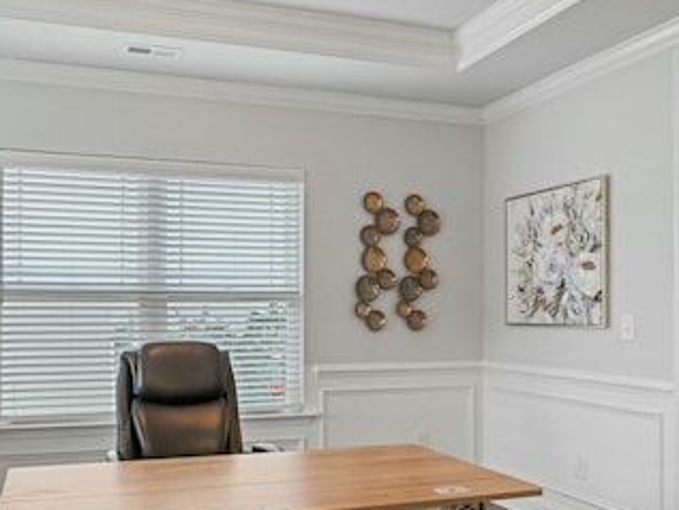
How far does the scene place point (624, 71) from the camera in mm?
3789

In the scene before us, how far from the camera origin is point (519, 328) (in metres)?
4.39

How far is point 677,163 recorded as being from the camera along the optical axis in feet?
11.3

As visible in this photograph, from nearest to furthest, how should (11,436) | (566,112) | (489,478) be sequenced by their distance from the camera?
1. (489,478)
2. (11,436)
3. (566,112)

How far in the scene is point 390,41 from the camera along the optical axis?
3816 mm

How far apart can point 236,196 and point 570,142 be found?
1.89m

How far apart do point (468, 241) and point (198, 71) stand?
205cm

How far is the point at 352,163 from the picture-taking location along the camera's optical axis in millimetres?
4386

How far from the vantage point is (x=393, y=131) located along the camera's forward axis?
14.8 ft

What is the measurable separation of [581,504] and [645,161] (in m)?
1.82

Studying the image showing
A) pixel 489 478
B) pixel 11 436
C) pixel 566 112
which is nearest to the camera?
pixel 489 478

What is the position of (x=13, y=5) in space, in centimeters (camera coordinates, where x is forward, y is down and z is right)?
(301, -110, -145)

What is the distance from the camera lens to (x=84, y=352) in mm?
3604

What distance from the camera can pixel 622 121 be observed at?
3780 millimetres

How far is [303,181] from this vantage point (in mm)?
4231

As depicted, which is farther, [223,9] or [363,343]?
[363,343]

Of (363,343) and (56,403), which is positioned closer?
(56,403)

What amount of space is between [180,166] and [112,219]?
19.7 inches

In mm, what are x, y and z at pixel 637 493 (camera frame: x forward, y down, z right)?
(3508, 1194, 1457)

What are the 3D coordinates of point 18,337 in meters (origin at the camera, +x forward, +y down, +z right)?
(3.46, 0.44, -1.72)

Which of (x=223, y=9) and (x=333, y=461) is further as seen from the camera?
(x=223, y=9)

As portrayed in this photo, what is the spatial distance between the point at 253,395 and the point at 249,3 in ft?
6.95

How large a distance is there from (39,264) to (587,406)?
10.0 feet
